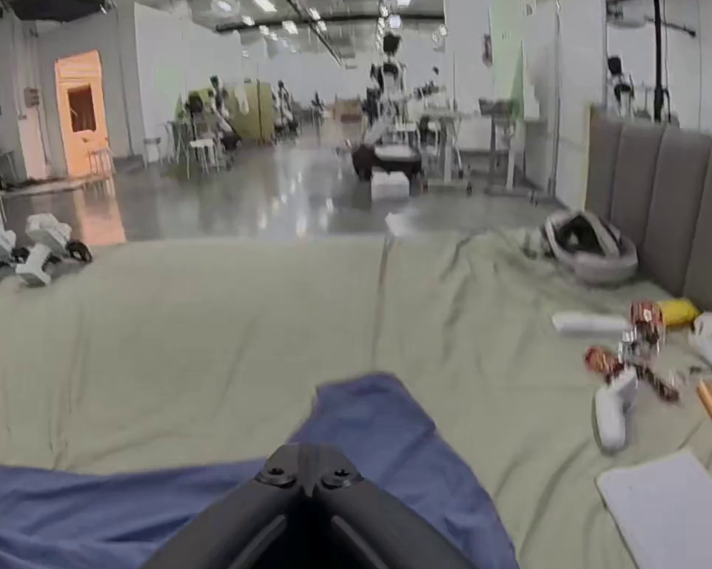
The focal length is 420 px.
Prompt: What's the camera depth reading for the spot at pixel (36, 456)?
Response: 39.8 cm.

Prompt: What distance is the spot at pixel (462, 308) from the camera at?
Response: 76.6 cm.

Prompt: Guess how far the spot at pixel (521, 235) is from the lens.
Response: 113.5 cm.

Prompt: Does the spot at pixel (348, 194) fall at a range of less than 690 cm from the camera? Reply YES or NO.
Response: YES.

